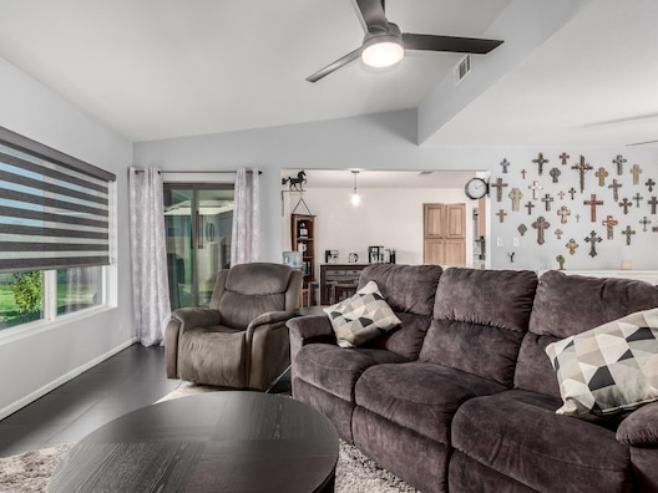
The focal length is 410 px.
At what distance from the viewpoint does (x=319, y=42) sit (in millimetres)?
3080

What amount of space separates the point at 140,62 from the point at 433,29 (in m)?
2.24

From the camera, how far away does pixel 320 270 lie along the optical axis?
26.5 feet

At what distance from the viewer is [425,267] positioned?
9.42 feet

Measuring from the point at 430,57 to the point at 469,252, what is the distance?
5.73m

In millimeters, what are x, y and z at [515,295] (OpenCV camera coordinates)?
(994, 265, 2237)

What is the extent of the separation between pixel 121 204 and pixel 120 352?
5.45 feet

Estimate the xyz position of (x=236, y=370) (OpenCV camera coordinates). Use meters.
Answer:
(-0.70, 0.93, 3.02)

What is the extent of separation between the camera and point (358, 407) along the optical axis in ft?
7.20

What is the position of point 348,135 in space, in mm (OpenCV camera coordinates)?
(231, -1370, 5046)

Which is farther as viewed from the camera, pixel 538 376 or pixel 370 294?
pixel 370 294

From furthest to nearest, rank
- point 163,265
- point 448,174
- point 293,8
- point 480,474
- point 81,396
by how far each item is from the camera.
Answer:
point 448,174 > point 163,265 > point 81,396 > point 293,8 > point 480,474

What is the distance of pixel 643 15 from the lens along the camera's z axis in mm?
2226

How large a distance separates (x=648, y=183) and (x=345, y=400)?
16.5 feet

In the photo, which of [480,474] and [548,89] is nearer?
[480,474]

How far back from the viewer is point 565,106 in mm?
3656

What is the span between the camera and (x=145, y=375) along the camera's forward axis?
3.55m

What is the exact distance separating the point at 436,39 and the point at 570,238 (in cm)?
377

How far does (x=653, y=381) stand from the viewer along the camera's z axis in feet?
4.85

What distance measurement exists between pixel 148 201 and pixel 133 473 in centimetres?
401

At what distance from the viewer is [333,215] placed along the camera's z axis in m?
8.59

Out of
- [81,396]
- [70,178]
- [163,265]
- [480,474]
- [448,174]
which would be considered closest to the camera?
[480,474]

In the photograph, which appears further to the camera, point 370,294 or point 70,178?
point 70,178
